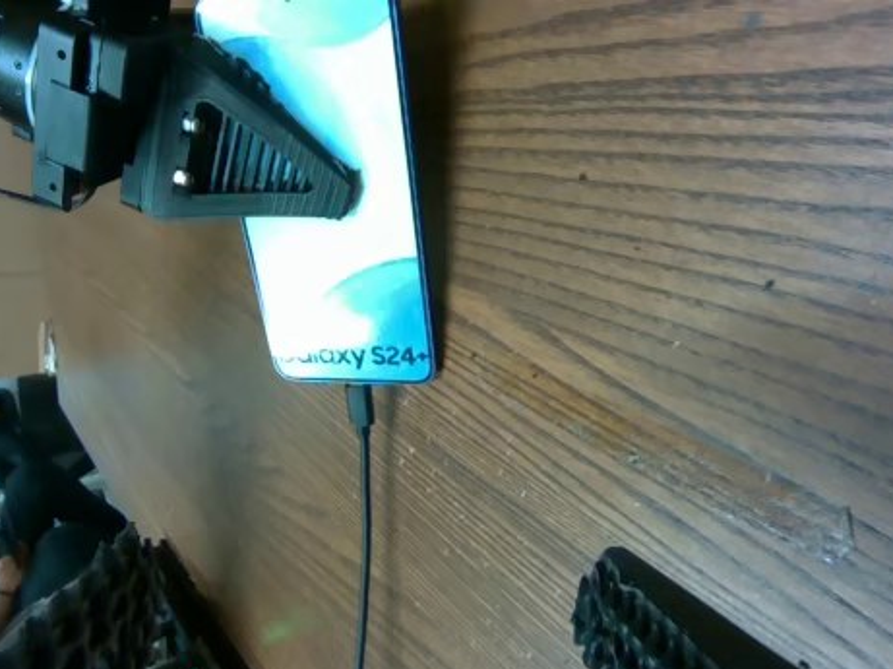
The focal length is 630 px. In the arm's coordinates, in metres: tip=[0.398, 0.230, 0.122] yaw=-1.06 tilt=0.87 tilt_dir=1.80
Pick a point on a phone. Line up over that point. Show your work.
Phone: pixel (339, 272)
Where the gripper would land: (732, 405)
Offset right in the picture ~ -0.143 m
Offset up in the picture ~ 0.030 m
Picture right, in the arm's axes = (cos(yaw), sin(yaw)) = (cos(-1.06), sin(-1.06)) = (0.489, -0.872)
Picture up, in the arm's axes = (-sin(yaw), cos(yaw)) = (0.872, 0.489)
Move = offset right * picture right + offset up * picture up = -0.143 * (0.489, -0.872) + 0.030 * (0.872, 0.489) = (-0.044, 0.139) m
Goal = tip + move = (0.398, 0.230) + (-0.044, 0.139) = (0.354, 0.369) m
Distance to move = sqrt((-0.044)**2 + 0.139**2) = 0.146 m
Lined up already (within 0.02 m)? 0.146 >= 0.02, so no
